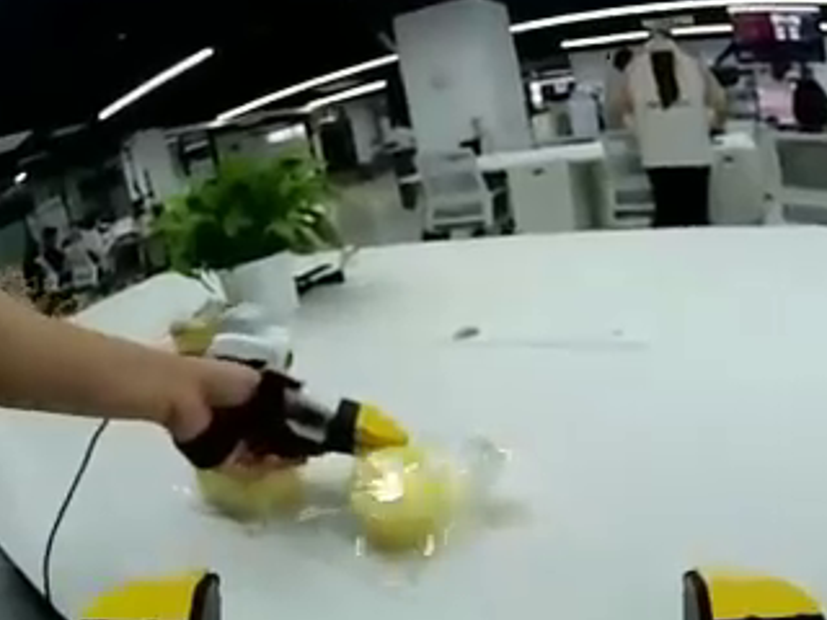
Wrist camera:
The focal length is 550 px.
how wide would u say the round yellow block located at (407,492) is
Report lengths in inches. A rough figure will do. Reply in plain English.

The physical width of the round yellow block located at (407,492) comes out to 3 inches.

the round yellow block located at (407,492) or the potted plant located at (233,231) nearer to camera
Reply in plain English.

Of the round yellow block located at (407,492) and the potted plant located at (233,231), the camera is closer to the round yellow block.

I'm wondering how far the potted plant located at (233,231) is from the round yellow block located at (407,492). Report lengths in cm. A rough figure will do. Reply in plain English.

The direct distance between the round yellow block located at (407,492) and the potted plant located at (233,231) works out to 65 centimetres.

